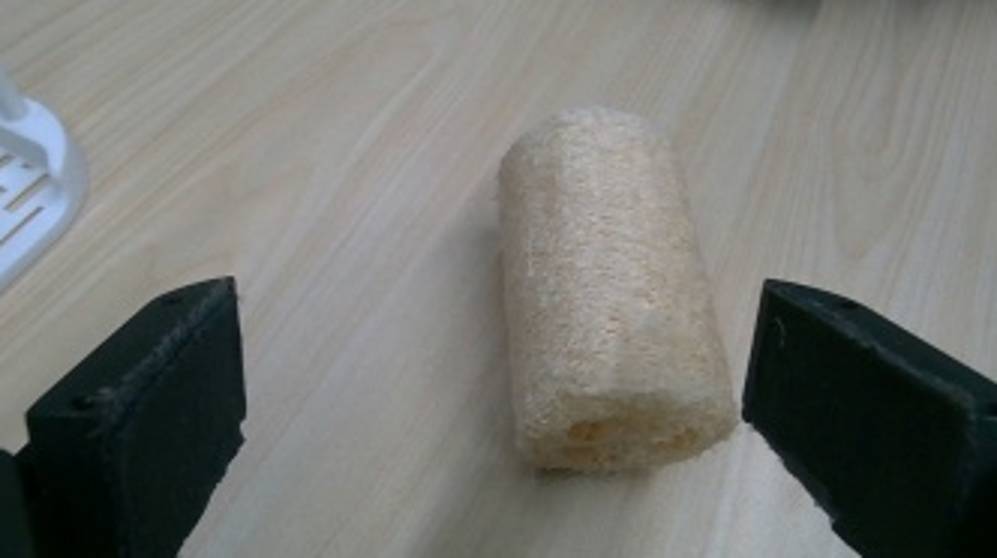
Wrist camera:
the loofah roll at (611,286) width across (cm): 4.8
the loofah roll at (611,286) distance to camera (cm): 13.9
